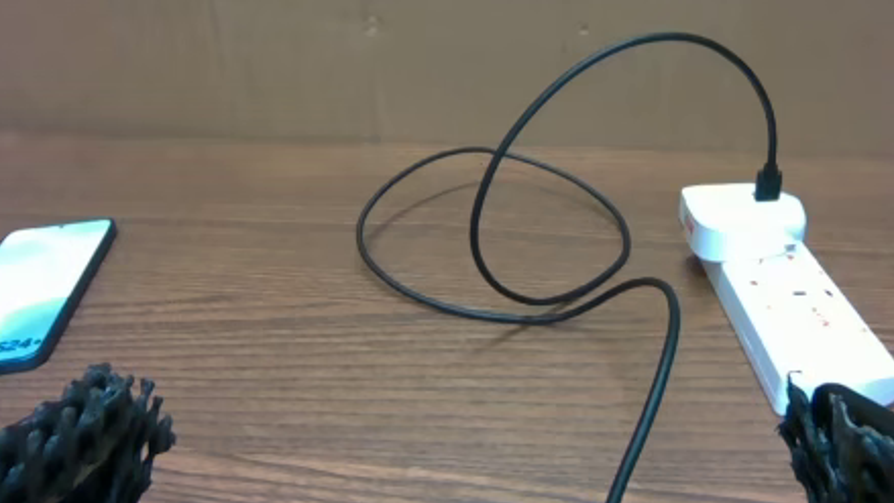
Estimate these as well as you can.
Q: Could you work out how far sideways the hand needs to shift to line up with the power strip?
A: 0.165 m right
Q: From the fingertips, how far forward (along the gripper axis) is the power strip?
A: roughly 0.201 m
